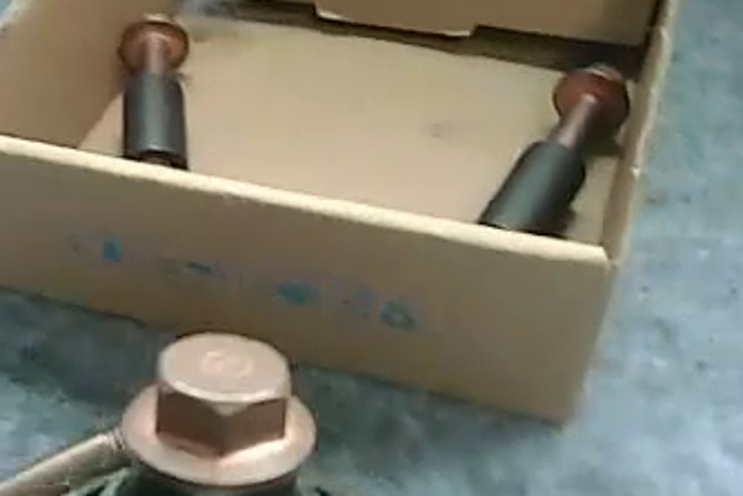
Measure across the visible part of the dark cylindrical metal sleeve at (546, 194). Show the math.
True size ≈ 1.6 cm
Endpoints: (508, 178), (570, 204)
Apparent size = sqrt((570 - 508)^2 + (204 - 178)^2) = 67 px
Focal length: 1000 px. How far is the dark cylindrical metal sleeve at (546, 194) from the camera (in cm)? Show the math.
Distance = focal length * true size / apparent size = 1000 * 1.6 / 67 = 23.9 cm
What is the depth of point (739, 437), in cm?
21.1
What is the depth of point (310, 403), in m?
0.226
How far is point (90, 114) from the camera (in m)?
0.292
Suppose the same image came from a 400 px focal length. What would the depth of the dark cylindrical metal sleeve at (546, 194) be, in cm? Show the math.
Distance = focal length * true size / apparent size = 400 * 1.6 / 67 = 9.6 cm
